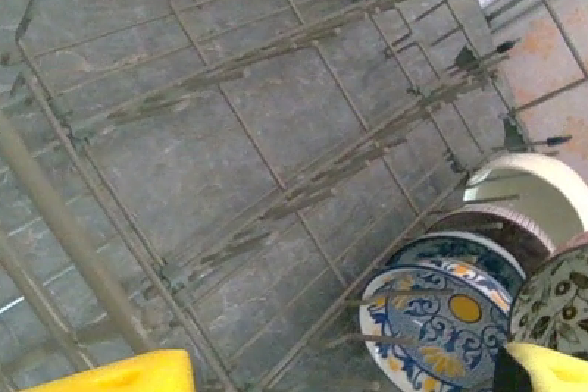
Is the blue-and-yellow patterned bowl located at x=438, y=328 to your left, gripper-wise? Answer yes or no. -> No
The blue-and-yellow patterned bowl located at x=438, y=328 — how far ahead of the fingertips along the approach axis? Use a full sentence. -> The fingertips would come level with the blue-and-yellow patterned bowl located at x=438, y=328 after a forward move of 10.2 in.
